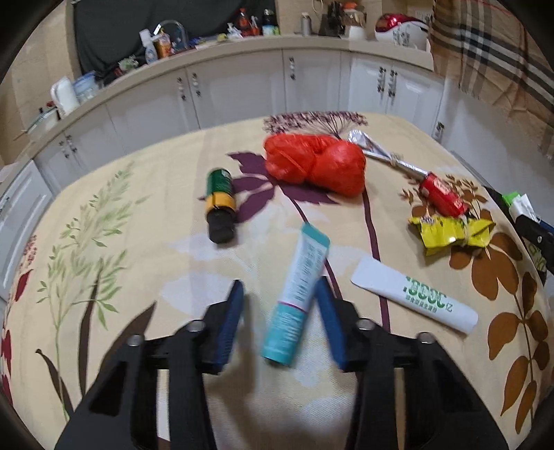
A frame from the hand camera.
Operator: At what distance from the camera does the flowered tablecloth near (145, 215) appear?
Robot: It's 18.3 cm away.
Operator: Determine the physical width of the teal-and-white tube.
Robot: It's about 1.8 cm across.
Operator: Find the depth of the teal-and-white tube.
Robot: Its depth is about 11.5 cm.
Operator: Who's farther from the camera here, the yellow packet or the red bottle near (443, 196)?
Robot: the red bottle
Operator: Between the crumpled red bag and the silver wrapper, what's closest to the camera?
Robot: Pretty sure it's the crumpled red bag.
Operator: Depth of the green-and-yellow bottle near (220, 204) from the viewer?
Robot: Close to 15.2 cm.
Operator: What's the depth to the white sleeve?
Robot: Roughly 10.5 cm from the viewpoint.
